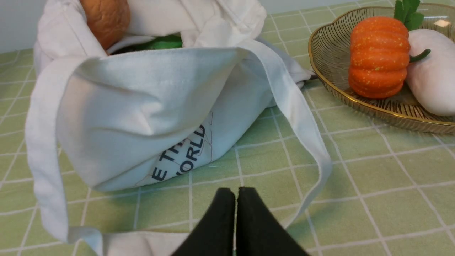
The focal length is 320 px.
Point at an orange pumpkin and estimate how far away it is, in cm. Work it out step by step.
Position in the image: (379, 36)
Endpoints: (377, 98), (382, 16)
Size in the image = √((382 − 377)² + (98 − 16)²) = 82 px
Real size ≈ 8.1 cm
Depth = focal length × real size ÷ size in the image = 320 × 8.1 ÷ 82 = 31.6 cm
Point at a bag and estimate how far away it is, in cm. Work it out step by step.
Position in the image: (147, 111)
Endpoints: (25, 127), (317, 127)
Size in the image = 317 − 25 = 292 px
Real size ≈ 19.5 cm
Depth = focal length × real size ÷ size in the image = 320 × 19.5 ÷ 292 = 21.4 cm
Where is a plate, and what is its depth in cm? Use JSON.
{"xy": [425, 121], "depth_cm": 26.9}
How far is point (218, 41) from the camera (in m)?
0.32
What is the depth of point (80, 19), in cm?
25.1
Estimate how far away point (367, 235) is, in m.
0.24
